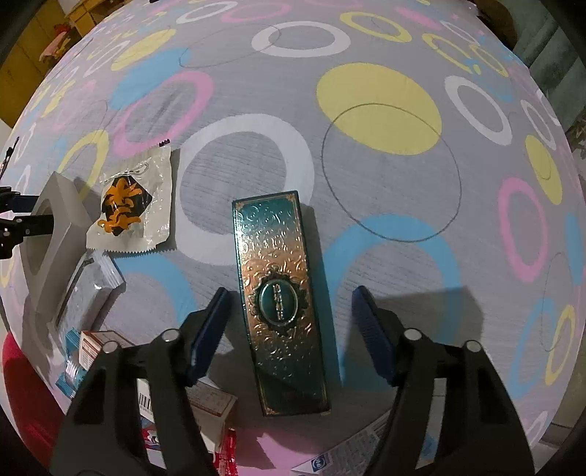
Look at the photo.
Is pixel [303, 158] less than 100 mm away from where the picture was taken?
No
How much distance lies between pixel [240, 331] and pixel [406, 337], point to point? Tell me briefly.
approx 81 mm
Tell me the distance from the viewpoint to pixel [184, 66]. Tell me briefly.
162 mm.
